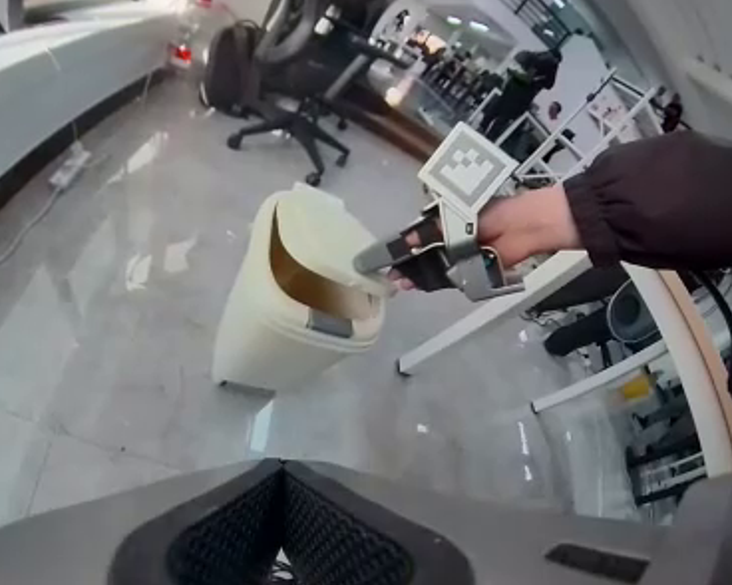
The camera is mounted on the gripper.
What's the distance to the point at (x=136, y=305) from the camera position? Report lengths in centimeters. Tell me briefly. The camera sees the point at (x=136, y=305) at a depth of 57.0 centimeters.
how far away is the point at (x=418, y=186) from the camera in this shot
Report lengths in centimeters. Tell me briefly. Seen from the camera, the point at (x=418, y=186) lies at a depth of 208.1 centimeters.
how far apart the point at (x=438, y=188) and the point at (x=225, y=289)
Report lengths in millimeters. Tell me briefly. From the point at (x=438, y=188) to the point at (x=225, y=289) it is 649 millimeters.
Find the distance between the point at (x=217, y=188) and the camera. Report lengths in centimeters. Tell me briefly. The point at (x=217, y=188) sits 94.5 centimeters from the camera.
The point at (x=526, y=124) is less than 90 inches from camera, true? no
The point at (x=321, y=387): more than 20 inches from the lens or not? yes
